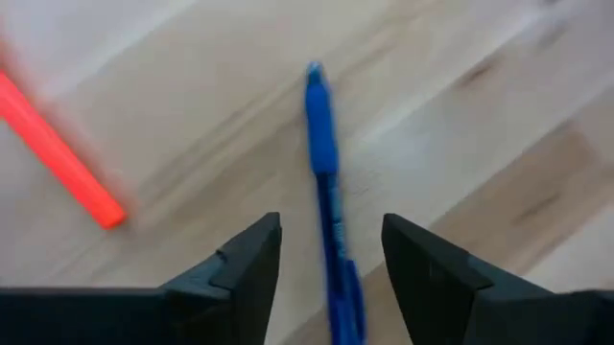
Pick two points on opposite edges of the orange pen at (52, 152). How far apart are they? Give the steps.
Real size ≈ 1.1 cm
Opposite edges: (42, 162), (65, 142)
Apparent size = √((65 - 42)² + (162 - 142)²) = 30 px
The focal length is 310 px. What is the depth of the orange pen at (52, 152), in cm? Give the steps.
Distance from the camera = focal length · real size / apparent size = 310 · 1.1 / 30 = 11.4 cm
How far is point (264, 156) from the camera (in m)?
0.13
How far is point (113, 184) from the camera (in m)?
0.12
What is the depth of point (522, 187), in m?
0.14
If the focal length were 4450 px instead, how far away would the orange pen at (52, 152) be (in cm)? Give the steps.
Distance from the camera = focal length · real size / apparent size = 4450 · 1.1 / 30 = 163.2 cm
